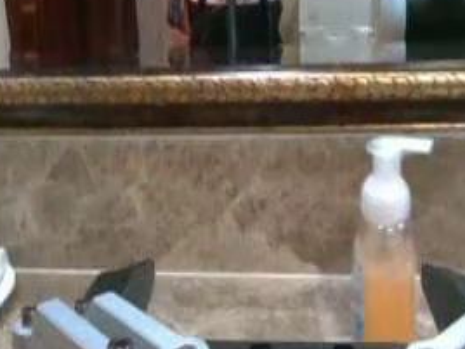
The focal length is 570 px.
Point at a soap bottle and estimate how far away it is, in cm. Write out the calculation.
Pixel: (386, 259)
Edge pixels: (357, 236), (414, 242)
Apparent span = √((414 − 357)² + (242 − 236)²) = 57 px
True span ≈ 4.7 cm
Distance = focal length × true span ÷ apparent span = 570 × 4.7 ÷ 57 = 47.0 cm
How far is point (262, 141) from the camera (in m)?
0.58
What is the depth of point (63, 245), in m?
0.62
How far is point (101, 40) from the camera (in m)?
1.97
